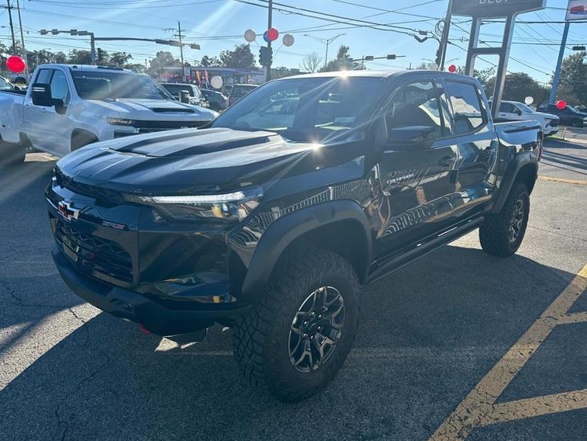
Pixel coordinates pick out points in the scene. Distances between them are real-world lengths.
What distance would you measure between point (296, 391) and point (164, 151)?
60.6 inches

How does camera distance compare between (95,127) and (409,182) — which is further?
(95,127)

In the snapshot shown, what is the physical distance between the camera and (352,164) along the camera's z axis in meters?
2.53

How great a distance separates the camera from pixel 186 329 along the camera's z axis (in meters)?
2.14

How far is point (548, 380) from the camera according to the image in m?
2.75

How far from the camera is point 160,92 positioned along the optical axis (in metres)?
7.91

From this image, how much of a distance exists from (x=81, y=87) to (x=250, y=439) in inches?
262

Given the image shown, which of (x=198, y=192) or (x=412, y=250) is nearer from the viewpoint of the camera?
(x=198, y=192)

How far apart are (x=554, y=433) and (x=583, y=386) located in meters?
0.59

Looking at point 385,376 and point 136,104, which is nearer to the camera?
point 385,376

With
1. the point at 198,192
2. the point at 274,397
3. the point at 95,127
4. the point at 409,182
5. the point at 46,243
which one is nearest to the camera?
the point at 198,192

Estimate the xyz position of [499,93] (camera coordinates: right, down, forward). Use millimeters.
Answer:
(5713, -3512, 11888)

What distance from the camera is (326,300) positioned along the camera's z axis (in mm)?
2470

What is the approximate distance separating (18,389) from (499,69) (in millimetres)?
12961

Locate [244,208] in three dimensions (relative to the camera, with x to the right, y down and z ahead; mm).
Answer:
(-231, -57, 2042)

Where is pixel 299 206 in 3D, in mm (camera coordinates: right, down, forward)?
(32, -74, 2210)

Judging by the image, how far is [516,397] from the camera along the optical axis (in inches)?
101

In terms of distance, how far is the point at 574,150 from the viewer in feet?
57.2

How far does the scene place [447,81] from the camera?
3694mm

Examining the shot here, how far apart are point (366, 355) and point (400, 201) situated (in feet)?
3.52

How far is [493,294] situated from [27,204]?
6.16 meters

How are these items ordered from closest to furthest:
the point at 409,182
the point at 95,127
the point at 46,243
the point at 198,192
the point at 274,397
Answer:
the point at 198,192 → the point at 274,397 → the point at 409,182 → the point at 46,243 → the point at 95,127

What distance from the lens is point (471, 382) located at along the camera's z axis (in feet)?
8.86
